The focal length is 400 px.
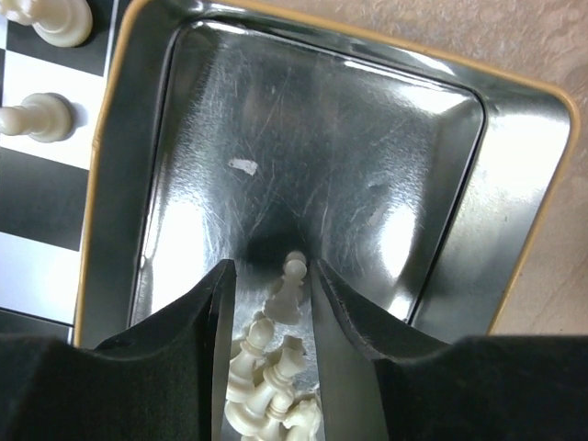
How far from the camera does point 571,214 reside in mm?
161

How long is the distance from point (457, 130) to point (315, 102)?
0.171 ft

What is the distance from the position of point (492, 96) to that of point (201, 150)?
101 mm

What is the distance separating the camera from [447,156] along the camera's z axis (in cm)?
14.9

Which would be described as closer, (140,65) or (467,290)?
(140,65)

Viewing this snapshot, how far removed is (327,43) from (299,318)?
105 millimetres

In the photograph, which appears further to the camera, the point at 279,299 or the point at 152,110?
the point at 279,299

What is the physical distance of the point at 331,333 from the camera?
93 millimetres

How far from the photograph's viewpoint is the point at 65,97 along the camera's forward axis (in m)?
0.127

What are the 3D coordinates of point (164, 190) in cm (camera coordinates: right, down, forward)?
(-4.9, -1.1, 15.1)

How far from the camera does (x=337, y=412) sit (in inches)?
3.29

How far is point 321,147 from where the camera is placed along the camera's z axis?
148mm

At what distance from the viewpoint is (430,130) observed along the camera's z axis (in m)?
0.147

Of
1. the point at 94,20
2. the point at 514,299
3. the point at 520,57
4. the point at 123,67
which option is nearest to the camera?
the point at 123,67

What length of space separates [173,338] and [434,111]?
0.118 meters

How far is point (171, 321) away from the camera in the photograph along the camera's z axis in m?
0.086

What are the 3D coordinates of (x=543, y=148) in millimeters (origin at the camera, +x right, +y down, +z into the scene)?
(68, -20, 111)
